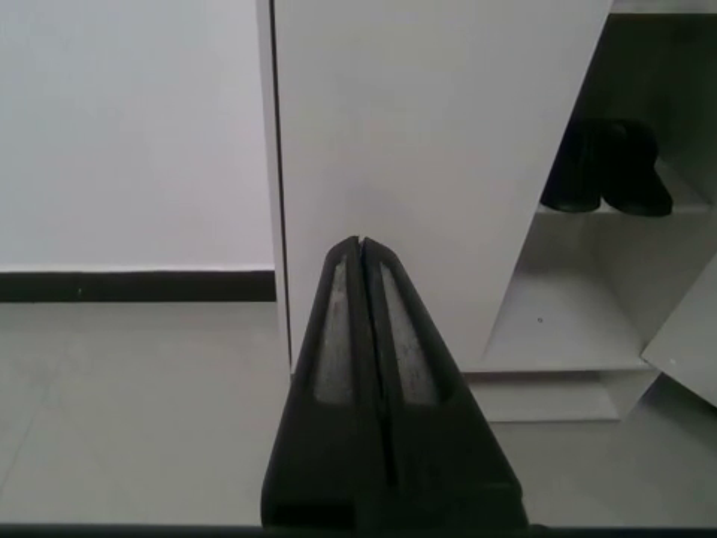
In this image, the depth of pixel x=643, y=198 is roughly 579 millimetres.
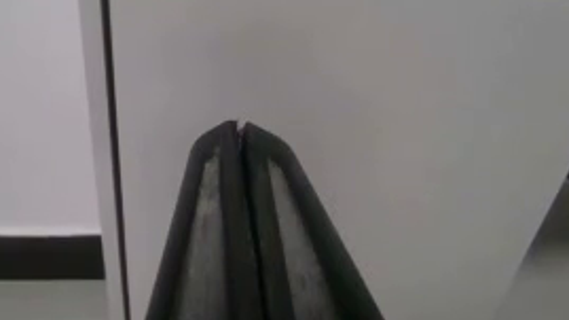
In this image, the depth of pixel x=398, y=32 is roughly 320 millimetres.
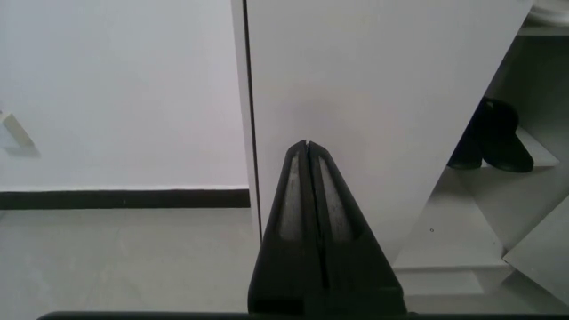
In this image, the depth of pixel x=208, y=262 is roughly 722 millimetres.
